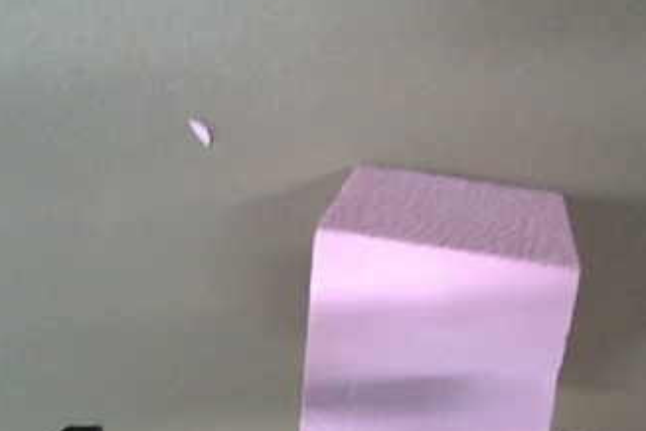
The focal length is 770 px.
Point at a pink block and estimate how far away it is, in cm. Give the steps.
Position in the image: (445, 277)
Edges: (310, 306), (561, 352)
Apparent size = sqrt((561 - 310)^2 + (352 - 306)^2) = 255 px
Physical size ≈ 5.8 cm
Depth = focal length * physical size / apparent size = 770 * 5.8 / 255 = 17.5 cm
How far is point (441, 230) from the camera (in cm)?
18.2
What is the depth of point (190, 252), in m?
0.244
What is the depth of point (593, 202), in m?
0.224
